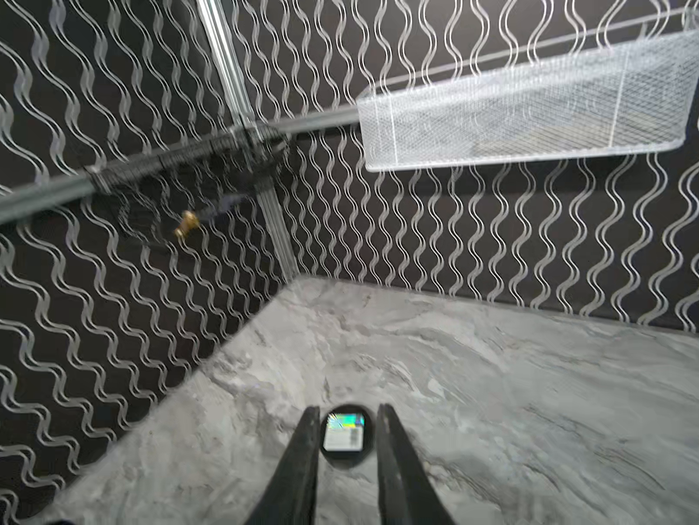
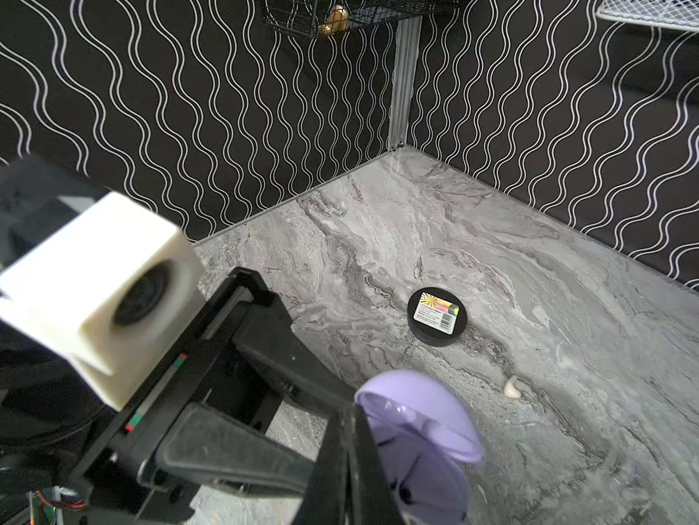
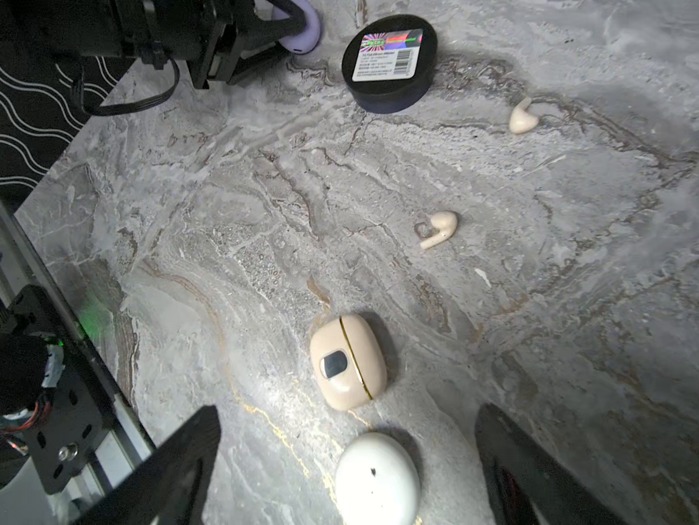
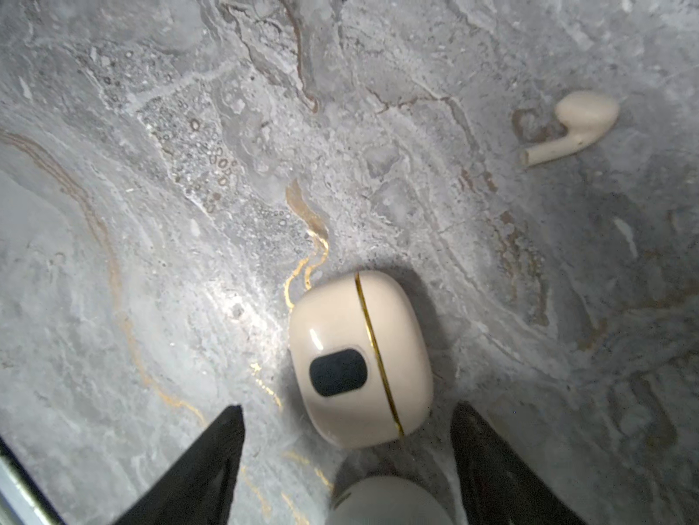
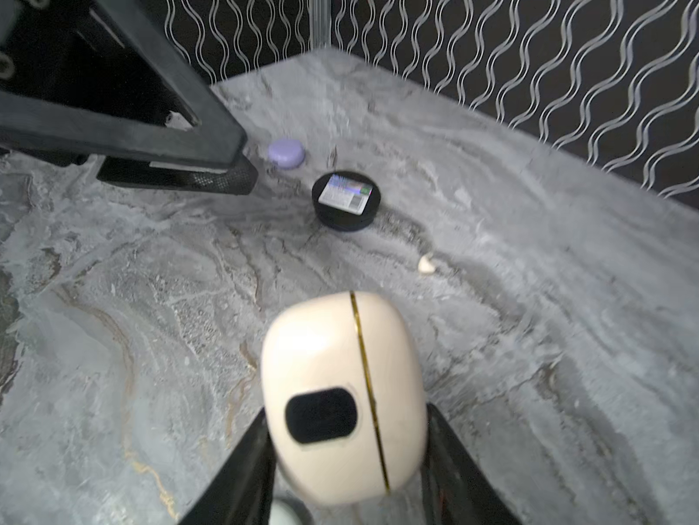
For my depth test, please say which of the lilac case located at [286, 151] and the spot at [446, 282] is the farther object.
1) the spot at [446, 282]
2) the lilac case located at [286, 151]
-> 2
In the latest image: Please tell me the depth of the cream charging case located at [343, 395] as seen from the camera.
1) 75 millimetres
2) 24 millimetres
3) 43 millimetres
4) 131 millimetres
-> 1
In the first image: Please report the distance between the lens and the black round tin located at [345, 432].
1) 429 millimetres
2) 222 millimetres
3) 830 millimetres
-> 1
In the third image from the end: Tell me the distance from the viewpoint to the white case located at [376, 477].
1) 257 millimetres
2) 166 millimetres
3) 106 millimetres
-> 2
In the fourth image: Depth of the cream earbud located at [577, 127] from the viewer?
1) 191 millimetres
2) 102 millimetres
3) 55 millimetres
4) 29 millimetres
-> 2
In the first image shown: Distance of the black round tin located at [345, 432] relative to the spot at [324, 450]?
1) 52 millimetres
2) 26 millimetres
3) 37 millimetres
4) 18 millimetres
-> 3
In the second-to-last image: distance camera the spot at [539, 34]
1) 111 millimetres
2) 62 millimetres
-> 1
